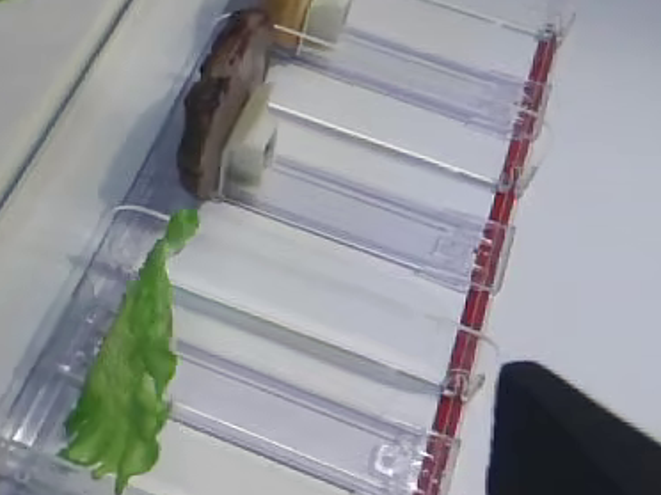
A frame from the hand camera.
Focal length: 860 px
### Could you estimate how far point 649,235 is from the camera?
464 millimeters

### Depth of point 16,380 from the viewer?
371 millimeters

### Find the real distance, not the image one, between point 16,380 and point 469,27.
323 millimeters

### From where this photo was taken, how far away is point 354,345?
407 millimeters

